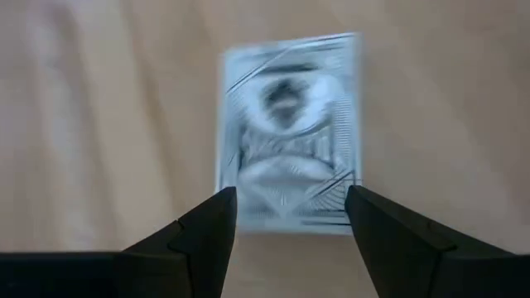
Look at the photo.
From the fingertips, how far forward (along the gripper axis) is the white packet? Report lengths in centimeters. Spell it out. two centimetres
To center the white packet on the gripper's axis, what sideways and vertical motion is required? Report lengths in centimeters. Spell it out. left: zero centimetres, up: two centimetres
